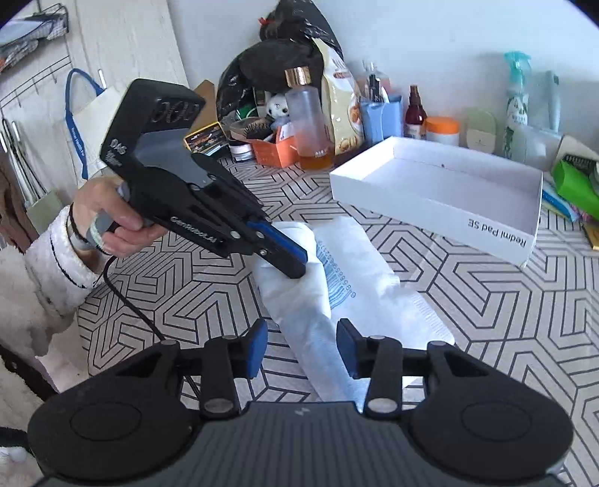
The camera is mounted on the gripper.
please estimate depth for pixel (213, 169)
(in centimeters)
Close to 24.5 cm.

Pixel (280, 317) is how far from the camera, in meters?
Around 0.215 m.

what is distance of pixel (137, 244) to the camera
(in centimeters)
The camera is 23.3 cm from pixel (137, 244).

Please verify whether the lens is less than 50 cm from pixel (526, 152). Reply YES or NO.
YES.

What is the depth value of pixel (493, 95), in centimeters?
It's roughly 34.3 cm from the lens.

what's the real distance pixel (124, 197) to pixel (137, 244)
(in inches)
roughly 1.9 in

